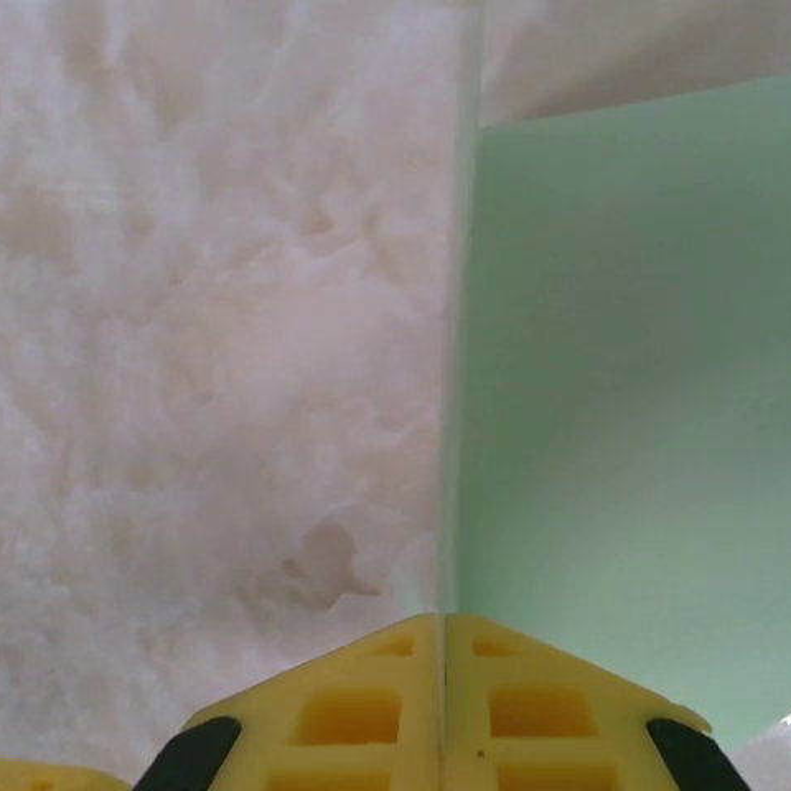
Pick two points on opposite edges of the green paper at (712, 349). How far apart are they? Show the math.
True size ≈ 12.9 cm
Endpoints: (712, 91), (712, 720)
Size in the image = 720 − 91 = 629 px
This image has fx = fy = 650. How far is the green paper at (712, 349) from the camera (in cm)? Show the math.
Depth = focal length × true size / size in the image = 650 × 12.9 / 629 = 13.3 cm
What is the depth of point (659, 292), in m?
0.128
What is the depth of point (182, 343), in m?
0.238
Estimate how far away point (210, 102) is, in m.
0.205
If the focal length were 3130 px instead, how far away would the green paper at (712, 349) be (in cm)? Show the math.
Depth = focal length × true size / size in the image = 3130 × 12.9 / 629 = 64.2 cm
